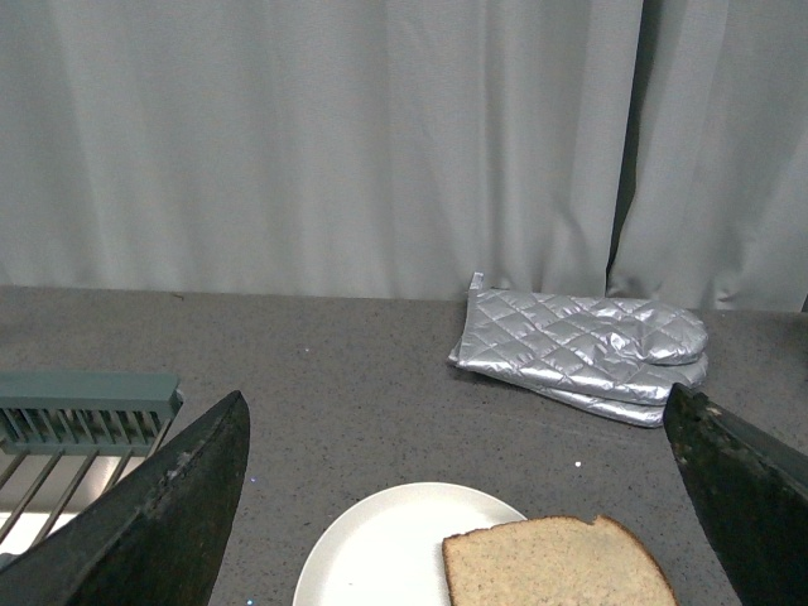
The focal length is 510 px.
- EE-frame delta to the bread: right by 85 millimetres / down by 239 millimetres / forward by 123 millimetres
